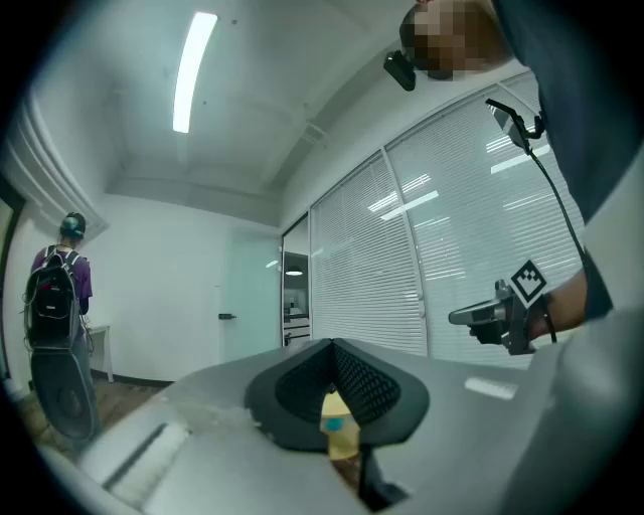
As far as I can tell, the spot at pixel (x=326, y=281) is 1.48 meters from the camera.
Out of the spot at pixel (x=191, y=196) and the spot at pixel (x=371, y=280), closest to the camera is the spot at pixel (x=371, y=280).
The camera sees the spot at pixel (x=343, y=250) at a depth of 1.36 meters.
